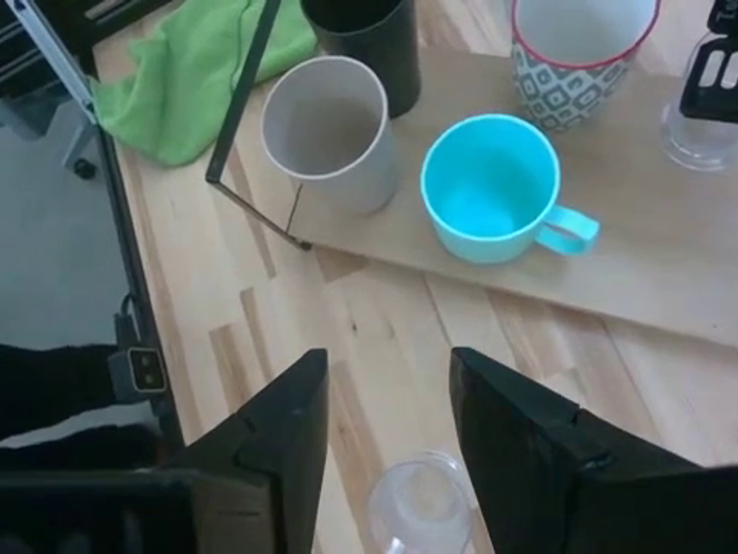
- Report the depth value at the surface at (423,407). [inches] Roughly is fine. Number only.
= 17
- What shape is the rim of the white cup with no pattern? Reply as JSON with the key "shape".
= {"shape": "round"}
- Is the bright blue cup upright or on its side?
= Upright
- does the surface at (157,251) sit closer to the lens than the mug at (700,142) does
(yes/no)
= no
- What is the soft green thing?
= A cloth
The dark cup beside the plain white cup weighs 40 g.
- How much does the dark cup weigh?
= The dark cup weighs 40 g.
